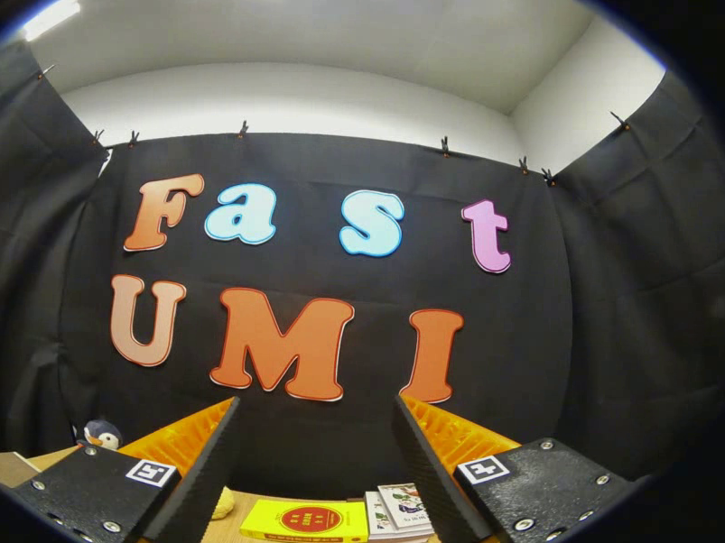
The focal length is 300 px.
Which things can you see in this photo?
Letter cutouts, black curtain, clips, gripper jaws, penguin toy, yellow box, tabletop
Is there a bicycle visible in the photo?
No, there isn't.
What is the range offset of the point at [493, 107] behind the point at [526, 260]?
roughly 129.7 cm
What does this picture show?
A fisheye view past two gripper jaws shows colourful letters spelling "Fast UMI" on a black curtain, with a penguin toy, a yellow box and other items on a table below.
